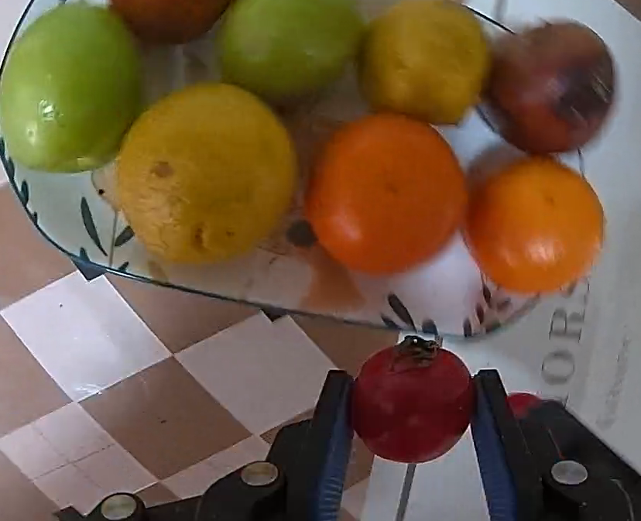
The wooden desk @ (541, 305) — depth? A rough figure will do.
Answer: There isn't a wooden desk in this view.
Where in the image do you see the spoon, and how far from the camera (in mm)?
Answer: There isn't a spoon in this view.
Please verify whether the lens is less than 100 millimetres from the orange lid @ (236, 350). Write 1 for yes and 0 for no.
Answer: I can't answer that: there isn't an orange lid in the photo.
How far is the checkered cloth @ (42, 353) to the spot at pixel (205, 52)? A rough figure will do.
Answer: 146 millimetres
